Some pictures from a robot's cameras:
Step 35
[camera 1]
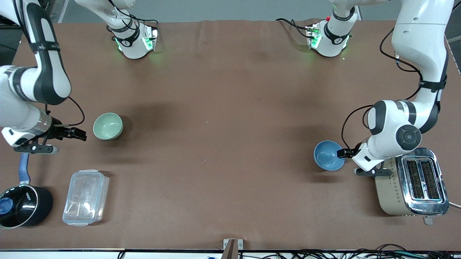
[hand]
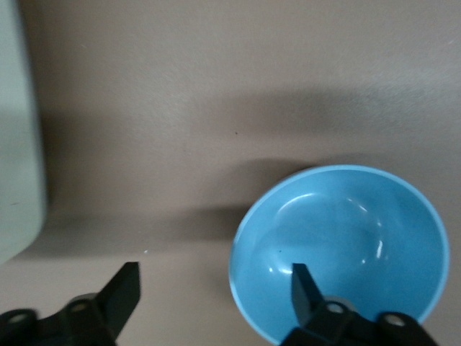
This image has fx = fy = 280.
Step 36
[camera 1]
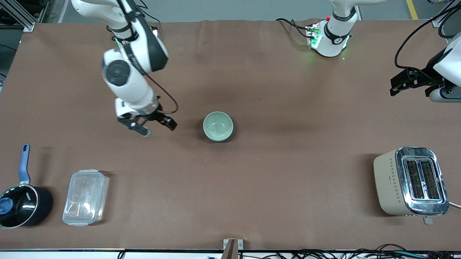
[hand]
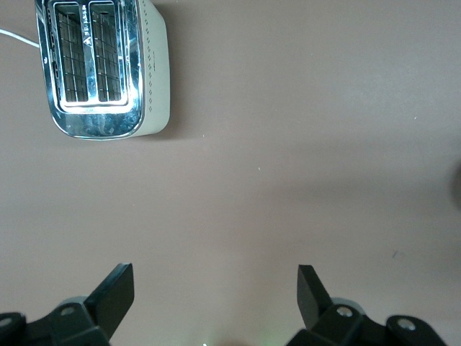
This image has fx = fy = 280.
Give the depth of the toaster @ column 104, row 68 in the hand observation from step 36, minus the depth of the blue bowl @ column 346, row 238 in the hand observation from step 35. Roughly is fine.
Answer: 23 centimeters
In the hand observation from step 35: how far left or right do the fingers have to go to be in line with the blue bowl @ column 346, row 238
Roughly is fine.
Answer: Right 10 centimeters
